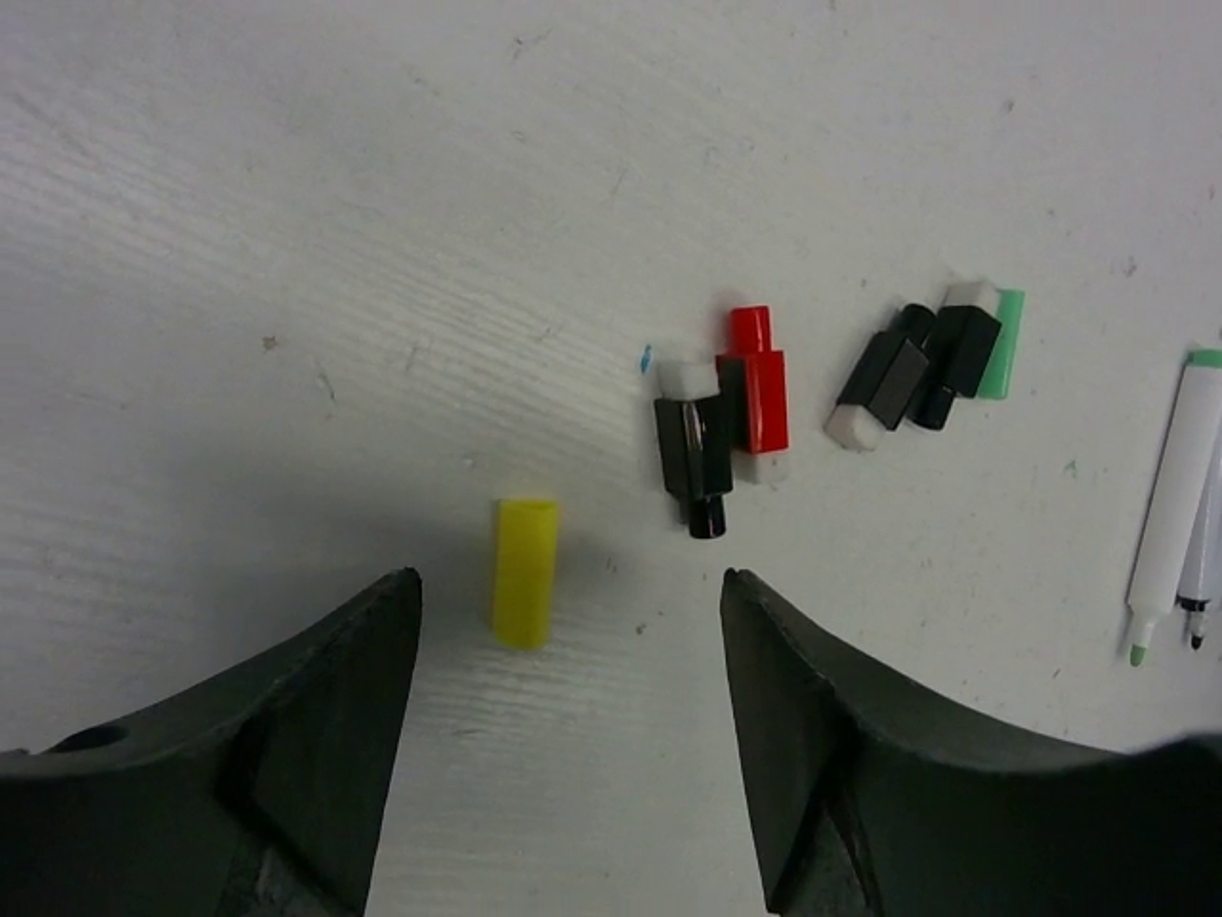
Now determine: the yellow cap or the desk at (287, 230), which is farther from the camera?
The yellow cap
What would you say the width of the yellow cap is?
Approx. 1.3 centimetres
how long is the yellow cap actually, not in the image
Approx. 3.2 centimetres
